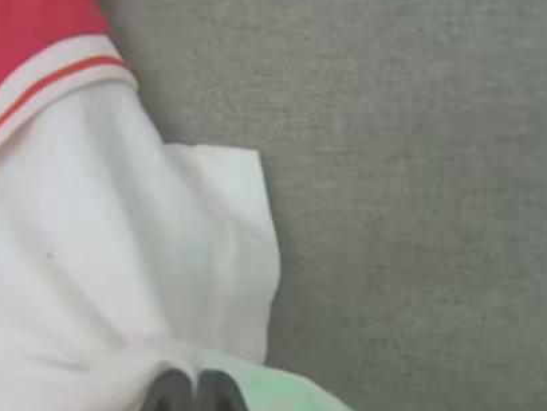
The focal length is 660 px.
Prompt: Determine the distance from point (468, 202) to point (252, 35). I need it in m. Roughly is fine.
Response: 0.08 m.

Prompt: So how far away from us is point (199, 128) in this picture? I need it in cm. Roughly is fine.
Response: 21 cm.

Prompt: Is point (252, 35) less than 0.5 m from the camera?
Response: Yep.

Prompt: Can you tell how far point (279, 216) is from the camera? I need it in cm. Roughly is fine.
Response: 19 cm.

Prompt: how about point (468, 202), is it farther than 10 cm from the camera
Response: Yep.

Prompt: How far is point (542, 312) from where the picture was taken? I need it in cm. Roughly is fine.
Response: 18 cm.

